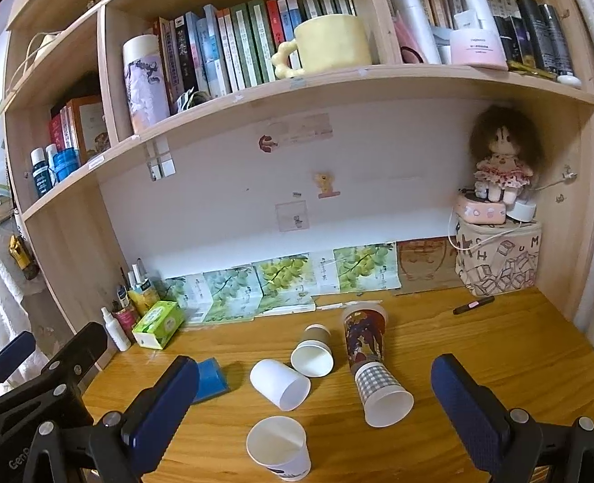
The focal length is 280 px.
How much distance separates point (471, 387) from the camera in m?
0.071

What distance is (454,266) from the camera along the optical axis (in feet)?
2.113

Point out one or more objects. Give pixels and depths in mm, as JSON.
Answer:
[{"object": "patterned tall cup", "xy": [364, 330], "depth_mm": 428}, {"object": "brown-sleeved paper cup", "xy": [313, 351], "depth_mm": 436}, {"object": "doll", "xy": [502, 163], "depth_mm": 458}, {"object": "patterned bag", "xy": [499, 264], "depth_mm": 483}, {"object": "checked white cup", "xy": [380, 393], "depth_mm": 308}, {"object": "marker", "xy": [473, 305], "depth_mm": 489}]

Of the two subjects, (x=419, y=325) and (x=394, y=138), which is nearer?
(x=419, y=325)

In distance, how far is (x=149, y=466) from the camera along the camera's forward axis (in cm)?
5.7

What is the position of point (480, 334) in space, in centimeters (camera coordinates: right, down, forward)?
(34.5, 16.6, 42.2)

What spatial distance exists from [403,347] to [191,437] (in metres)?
0.410

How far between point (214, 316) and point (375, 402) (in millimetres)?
506

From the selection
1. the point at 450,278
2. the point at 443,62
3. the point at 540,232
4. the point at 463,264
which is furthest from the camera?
the point at 450,278

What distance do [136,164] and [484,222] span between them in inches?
33.32

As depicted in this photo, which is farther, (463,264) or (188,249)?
(188,249)

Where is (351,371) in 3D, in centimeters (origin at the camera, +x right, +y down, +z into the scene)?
(8.4, 20.0, 39.4)

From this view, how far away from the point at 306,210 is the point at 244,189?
15.5 cm

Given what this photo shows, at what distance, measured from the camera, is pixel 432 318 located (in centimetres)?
50.6

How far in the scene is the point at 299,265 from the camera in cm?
69.8

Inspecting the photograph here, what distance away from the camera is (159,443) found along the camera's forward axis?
2.62 inches

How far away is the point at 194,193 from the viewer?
0.659m

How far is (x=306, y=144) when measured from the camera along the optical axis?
1.937ft
